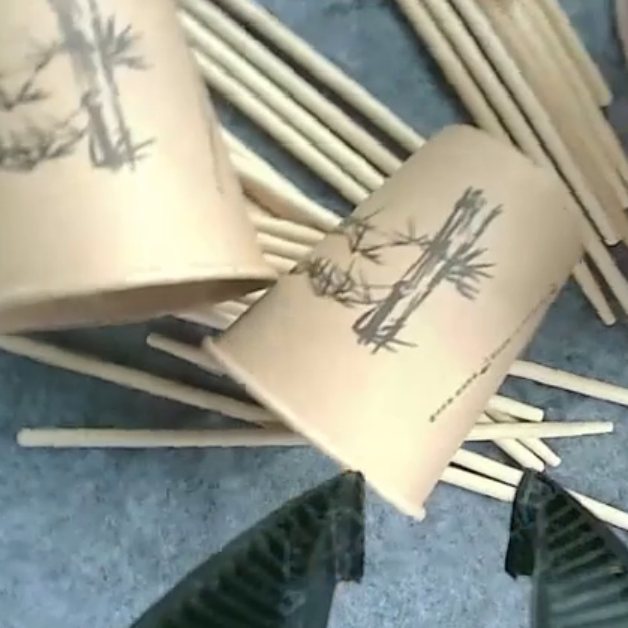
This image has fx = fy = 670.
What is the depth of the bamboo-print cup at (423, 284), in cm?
16.3
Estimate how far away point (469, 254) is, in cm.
15.6
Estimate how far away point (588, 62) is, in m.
0.226
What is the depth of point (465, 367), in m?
0.155
